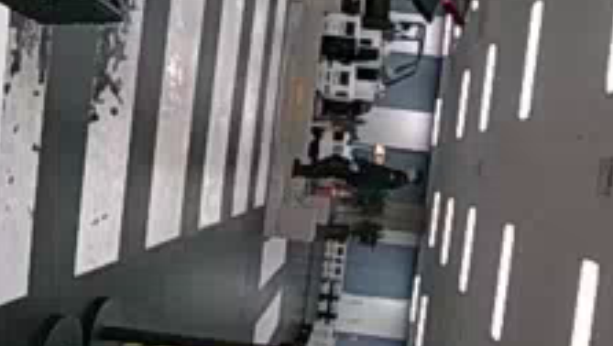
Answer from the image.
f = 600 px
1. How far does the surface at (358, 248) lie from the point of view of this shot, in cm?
Estimated at 1440.4 centimeters.
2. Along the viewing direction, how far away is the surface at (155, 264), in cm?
331.7 centimeters from the camera.
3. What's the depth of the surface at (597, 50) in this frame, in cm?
It's 435.6 centimeters away.
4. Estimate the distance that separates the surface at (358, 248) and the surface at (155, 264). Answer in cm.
Somewhere around 1136.3 centimeters.
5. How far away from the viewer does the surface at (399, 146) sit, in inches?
About 535.9 inches.
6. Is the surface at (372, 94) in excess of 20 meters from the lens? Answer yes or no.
no
